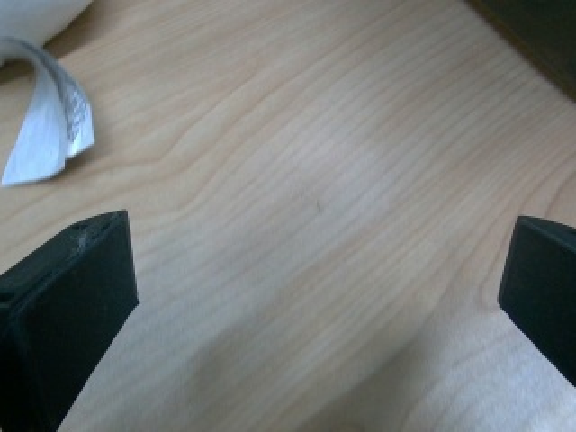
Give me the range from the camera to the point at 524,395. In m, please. I'd say 0.113 metres.
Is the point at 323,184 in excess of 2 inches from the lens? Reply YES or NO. YES
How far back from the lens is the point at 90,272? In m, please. 0.073 metres from the camera.
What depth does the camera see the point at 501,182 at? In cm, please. I'd estimate 14.7 centimetres.
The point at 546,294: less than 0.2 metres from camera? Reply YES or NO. YES
